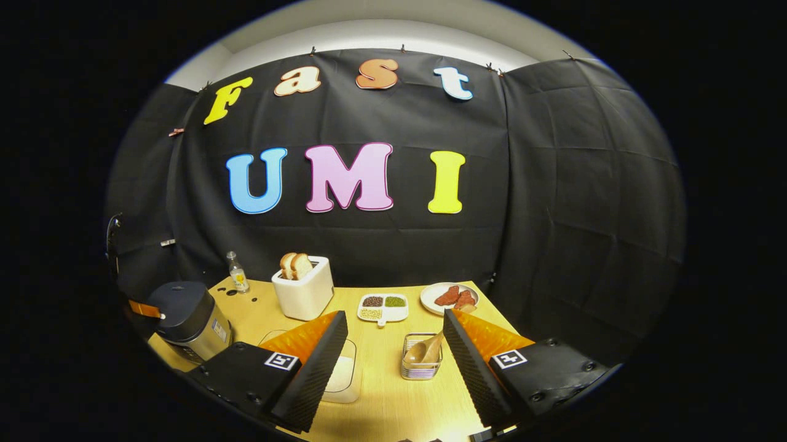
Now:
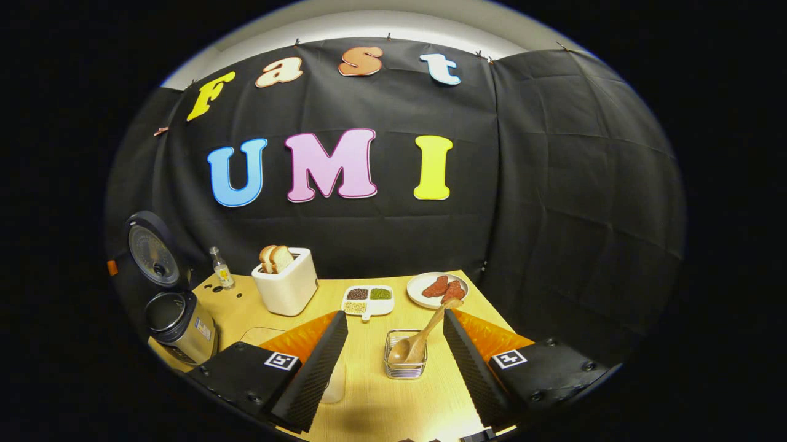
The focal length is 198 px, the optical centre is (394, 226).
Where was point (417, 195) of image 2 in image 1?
[431, 209]
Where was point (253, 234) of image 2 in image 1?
[271, 241]
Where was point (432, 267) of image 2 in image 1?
[444, 277]
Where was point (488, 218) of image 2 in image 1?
[498, 231]
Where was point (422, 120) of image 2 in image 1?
[437, 135]
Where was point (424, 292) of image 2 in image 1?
[437, 301]
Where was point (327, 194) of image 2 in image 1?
[345, 205]
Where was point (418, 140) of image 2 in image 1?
[433, 155]
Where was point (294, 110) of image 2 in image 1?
[314, 121]
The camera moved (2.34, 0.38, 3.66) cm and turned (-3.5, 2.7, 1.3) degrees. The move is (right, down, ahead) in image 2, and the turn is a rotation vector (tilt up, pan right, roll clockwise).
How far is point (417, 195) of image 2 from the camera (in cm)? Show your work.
Same point in image 1: (431, 209)
Lens distortion: small
Corrected for the turn = (431, 209) rotated by (3.5, -2.7, -1.3) degrees = (421, 196)
Shift in x = 421 - 417 = 4 px, too small to triangulate
Estimated depth ≈ 83.2 cm
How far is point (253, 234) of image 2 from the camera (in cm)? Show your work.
Same point in image 1: (271, 241)
Lens distortion: too large to triangulate
Estimated depth ≈ 68.5 cm
